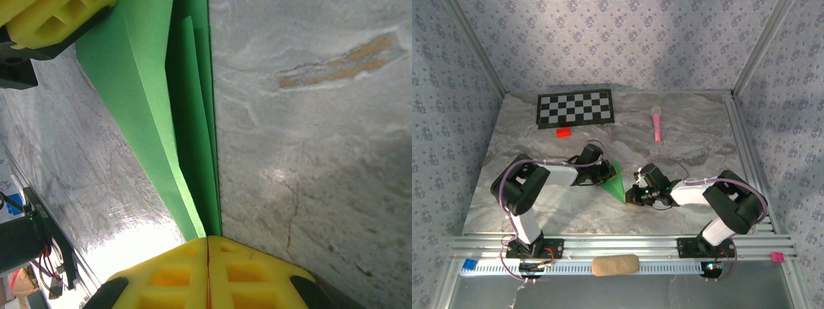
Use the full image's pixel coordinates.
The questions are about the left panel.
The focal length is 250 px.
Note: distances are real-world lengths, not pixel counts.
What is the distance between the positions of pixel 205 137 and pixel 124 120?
2.23 inches

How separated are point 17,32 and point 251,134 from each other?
8.6 cm

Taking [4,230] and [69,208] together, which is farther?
[4,230]

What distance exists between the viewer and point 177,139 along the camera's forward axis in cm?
9.5

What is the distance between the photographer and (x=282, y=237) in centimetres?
7.1

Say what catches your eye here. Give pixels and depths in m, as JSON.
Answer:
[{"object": "paper plane", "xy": [186, 129], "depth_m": 0.089}]

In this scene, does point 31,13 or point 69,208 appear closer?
point 31,13

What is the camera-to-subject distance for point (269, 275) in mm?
66

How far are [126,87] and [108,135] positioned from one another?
3.7 cm

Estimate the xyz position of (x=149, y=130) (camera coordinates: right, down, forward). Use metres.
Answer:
(-0.024, -0.010, 0.109)

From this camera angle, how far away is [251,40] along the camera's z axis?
64mm

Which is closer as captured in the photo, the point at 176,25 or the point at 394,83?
the point at 394,83

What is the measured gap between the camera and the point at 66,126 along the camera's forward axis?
19.4 centimetres

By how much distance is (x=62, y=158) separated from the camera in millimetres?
226

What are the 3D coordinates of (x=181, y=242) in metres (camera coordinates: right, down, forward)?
(-0.011, 0.039, 0.111)

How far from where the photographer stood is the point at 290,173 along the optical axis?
0.065m

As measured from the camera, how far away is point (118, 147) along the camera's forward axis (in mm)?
136

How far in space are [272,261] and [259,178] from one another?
2.3 cm
